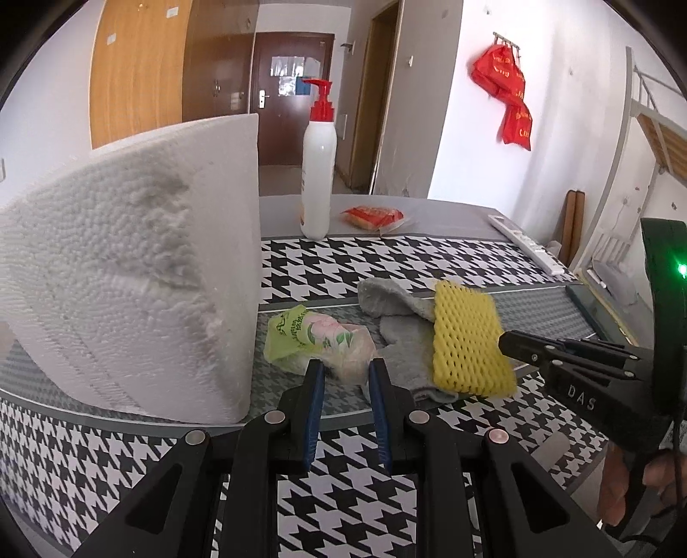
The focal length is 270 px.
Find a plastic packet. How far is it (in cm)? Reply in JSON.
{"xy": [382, 219], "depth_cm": 34.9}
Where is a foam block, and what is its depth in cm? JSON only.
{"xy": [132, 274], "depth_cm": 6.4}
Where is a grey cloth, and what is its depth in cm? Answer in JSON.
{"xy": [406, 328], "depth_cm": 22.0}
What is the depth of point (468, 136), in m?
1.093
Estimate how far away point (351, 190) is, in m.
2.678
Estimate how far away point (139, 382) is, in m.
0.102
